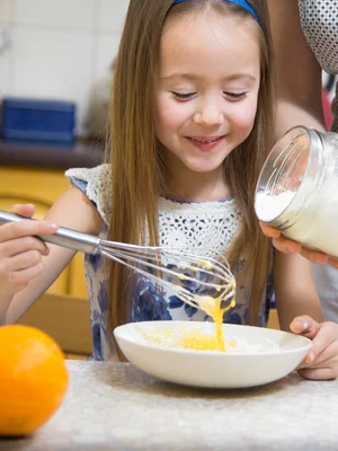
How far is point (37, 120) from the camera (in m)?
2.139
